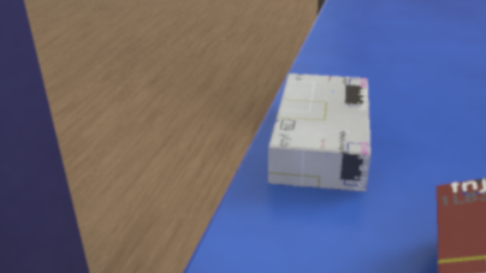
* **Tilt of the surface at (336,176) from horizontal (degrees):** 90
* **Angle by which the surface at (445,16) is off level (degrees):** 0
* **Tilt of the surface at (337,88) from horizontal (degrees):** 0
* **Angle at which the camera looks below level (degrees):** 30
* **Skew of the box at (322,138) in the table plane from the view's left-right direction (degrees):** 80
